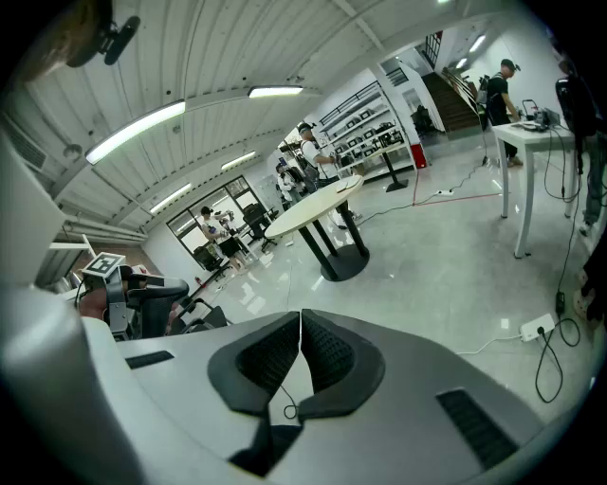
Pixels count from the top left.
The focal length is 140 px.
Taking the spot at (421, 289) as the closer one, how much farther is the spot at (248, 308), in metres? Leave out the unit.
1.08
Where along the depth axis is the spot at (187, 224), counting from the camera, in metres? Leave out the unit.
4.51
Please report the distance between the lens and the spot at (270, 121). In metres, please. Leave out the unit.
3.52
What distance is the spot at (247, 280) from the camera at, in metres? Leave out the unit.
2.72
How far into the scene is the spot at (217, 155), counting from the camera, in metres? Leave out the unit.
3.30
Depth to the spot at (196, 144), please. In metres, please. Leave out the unit.
2.38
